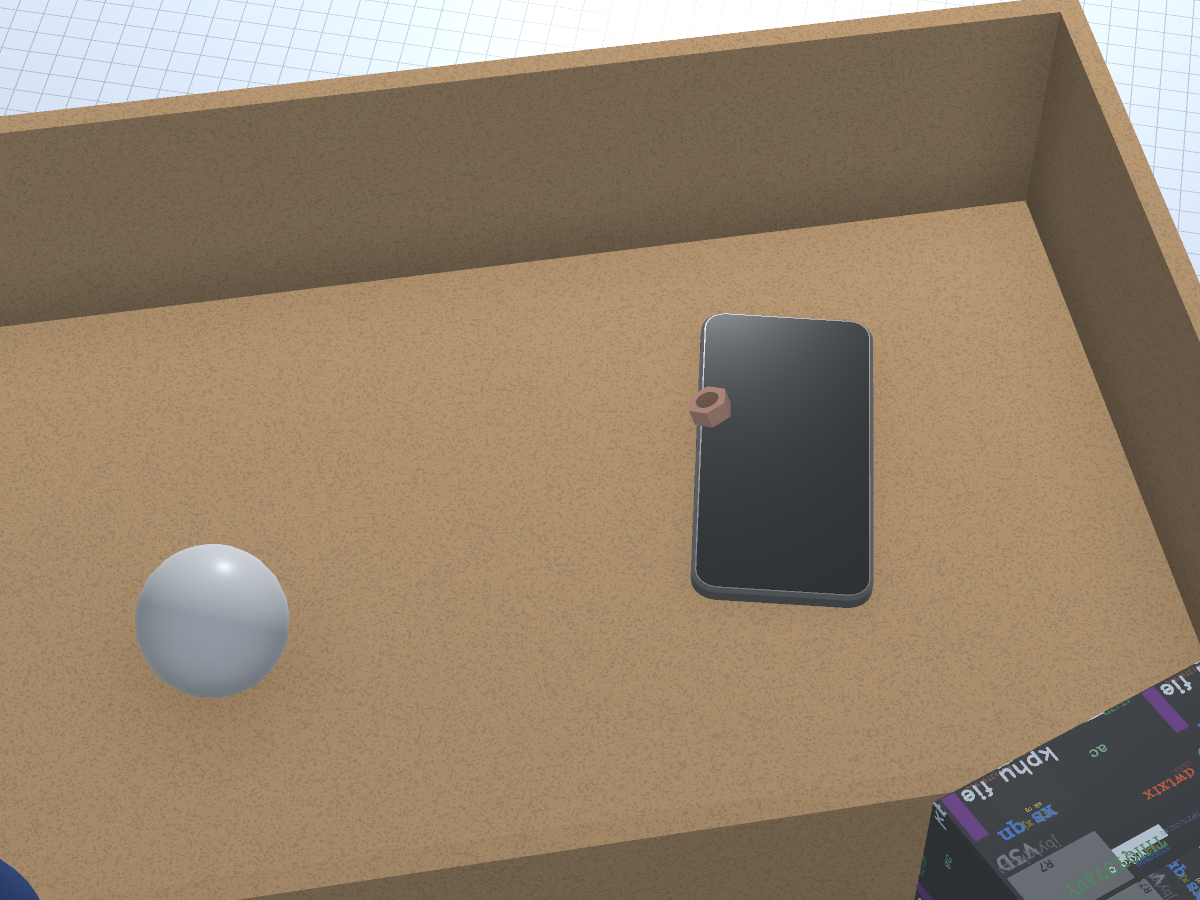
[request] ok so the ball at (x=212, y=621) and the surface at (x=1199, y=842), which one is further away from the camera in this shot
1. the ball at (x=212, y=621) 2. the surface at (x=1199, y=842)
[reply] 1. the ball at (x=212, y=621)
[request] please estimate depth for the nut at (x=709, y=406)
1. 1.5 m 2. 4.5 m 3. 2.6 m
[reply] 1. 1.5 m
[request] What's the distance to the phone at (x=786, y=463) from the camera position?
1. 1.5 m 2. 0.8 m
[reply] 1. 1.5 m
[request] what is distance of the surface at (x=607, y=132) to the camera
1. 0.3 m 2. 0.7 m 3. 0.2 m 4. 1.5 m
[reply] 4. 1.5 m
